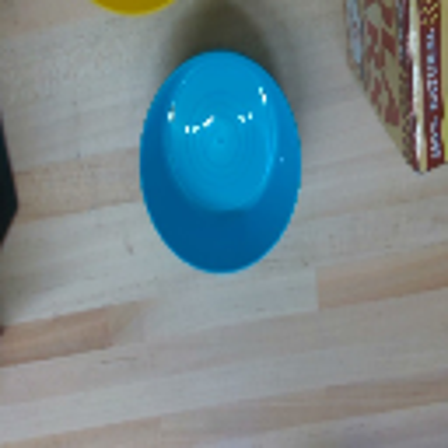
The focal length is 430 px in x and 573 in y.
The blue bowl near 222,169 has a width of 0.138 meters.
